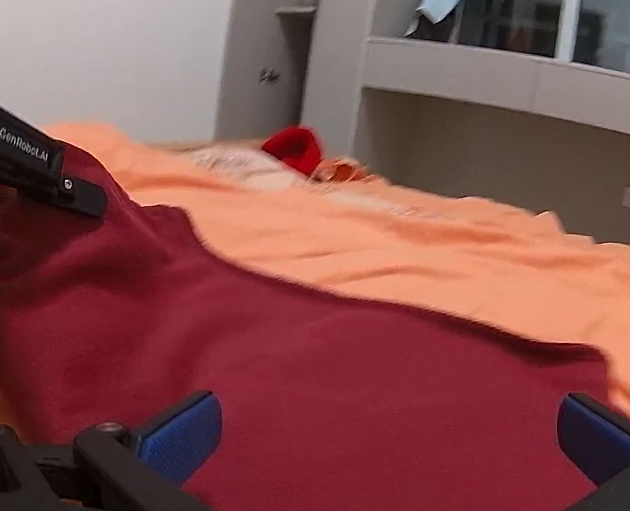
I want to know how far pixel <619, 27> is from the camera. In metres, please. -> About 2.15 m.
Please tell me the depth of pixel <516, 9> as seen from the camera. In metres, please. -> 2.38 m.
What's the range from the camera to pixel <575, 7>? In metres, please. -> Close to 2.16 m.
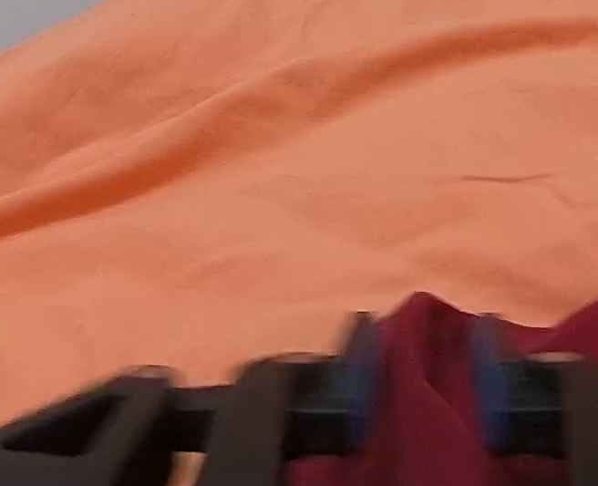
I want to know how far pixel <87, 180> is from the camera. In metres, please. -> About 0.36 m.
Please tell me the depth of pixel <312, 222> as seen from the camera. In metres, please. -> 0.28 m.
What's the range from the camera to pixel <443, 158>? In metres, please. -> Close to 0.27 m.
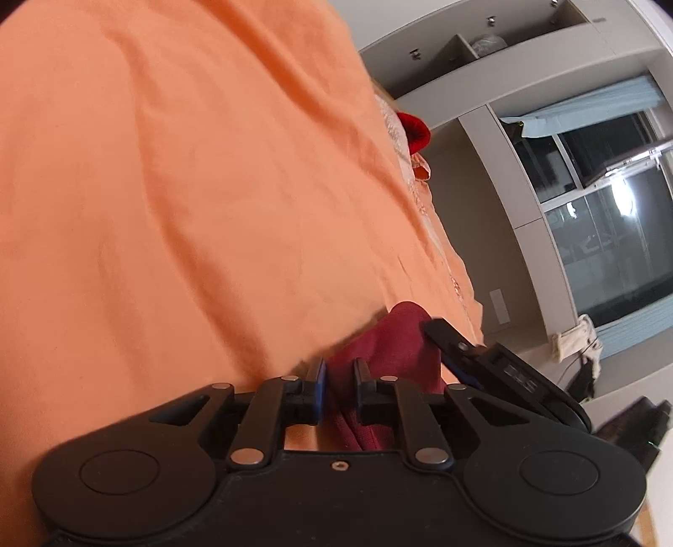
I want to know how far pixel <575, 377> is from the camera. In metres, please. -> About 1.47 m.
Please tell me the depth of pixel <608, 317> as seen from the camera. In metres, please. -> 2.02 m.
What's the range from the camera to pixel <516, 341>? In metres, please. -> Close to 1.83 m.
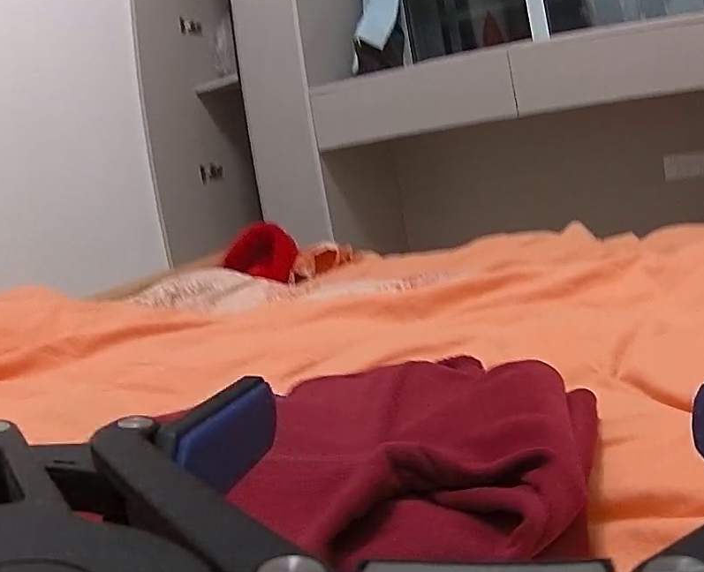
I want to know how far pixel <434, 94> is from the camera. In metres, please. -> About 2.01 m.
Please tell me the depth of pixel <460, 172> as seen from the camera. In metres, please. -> 2.59 m.
What's the range from the camera to pixel <541, 30>? In metres, please. -> Close to 2.44 m.
